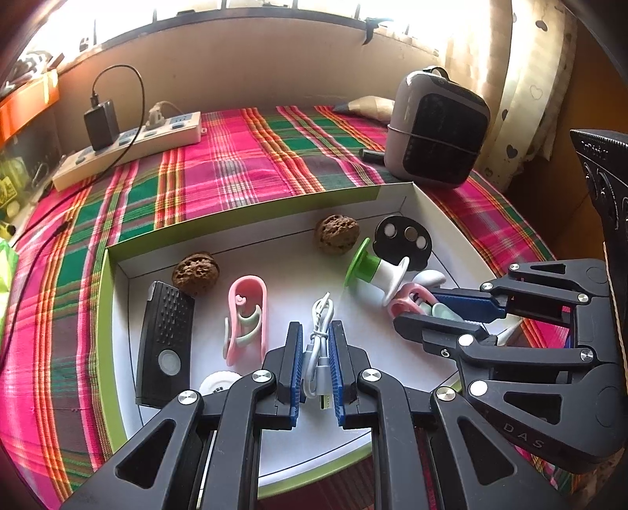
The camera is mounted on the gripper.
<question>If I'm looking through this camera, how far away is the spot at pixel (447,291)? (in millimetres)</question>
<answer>I'd estimate 126 millimetres.</answer>
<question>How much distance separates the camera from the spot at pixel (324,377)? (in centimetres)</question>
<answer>Around 10.0 centimetres.</answer>
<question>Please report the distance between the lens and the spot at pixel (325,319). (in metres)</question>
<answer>Looks like 0.126 metres.</answer>
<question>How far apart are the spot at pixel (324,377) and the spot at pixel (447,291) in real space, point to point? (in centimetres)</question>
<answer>I'd say 8.5 centimetres.</answer>
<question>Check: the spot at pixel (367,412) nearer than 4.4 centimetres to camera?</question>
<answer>No</answer>
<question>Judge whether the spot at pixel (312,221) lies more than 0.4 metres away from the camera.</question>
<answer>No</answer>
